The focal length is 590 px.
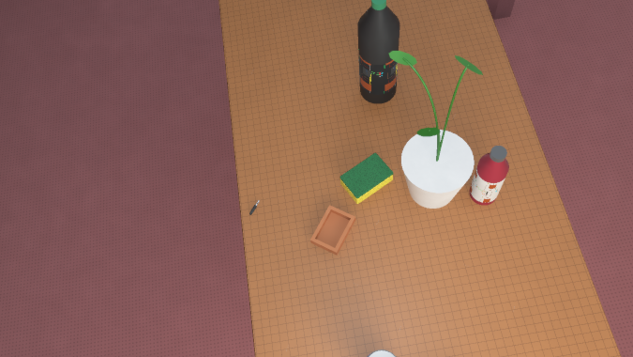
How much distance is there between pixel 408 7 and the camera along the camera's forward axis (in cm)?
154.7

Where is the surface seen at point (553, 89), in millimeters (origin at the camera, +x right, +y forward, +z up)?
(931, 2334, 348)

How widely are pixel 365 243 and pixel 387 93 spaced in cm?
36.4

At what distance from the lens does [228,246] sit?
2.17m

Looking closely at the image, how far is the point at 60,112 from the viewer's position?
8.185ft

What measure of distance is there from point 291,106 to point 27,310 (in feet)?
4.43

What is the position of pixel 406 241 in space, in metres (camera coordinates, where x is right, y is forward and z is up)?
(0.192, 1.270, -0.134)

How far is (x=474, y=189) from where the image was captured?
1.26 metres

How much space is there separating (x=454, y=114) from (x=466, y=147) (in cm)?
20.7

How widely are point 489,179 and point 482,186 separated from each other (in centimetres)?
3.9

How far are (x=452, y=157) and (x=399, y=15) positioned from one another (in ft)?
1.67

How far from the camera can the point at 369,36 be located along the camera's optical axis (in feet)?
3.99

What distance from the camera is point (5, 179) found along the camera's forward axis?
2.37 metres

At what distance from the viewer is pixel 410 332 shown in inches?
46.77

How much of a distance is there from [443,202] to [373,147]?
21.7 cm

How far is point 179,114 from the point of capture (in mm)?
2438

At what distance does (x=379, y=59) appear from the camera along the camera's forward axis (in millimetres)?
1270

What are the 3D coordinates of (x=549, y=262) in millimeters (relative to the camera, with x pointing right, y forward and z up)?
(476, 1224, -171)
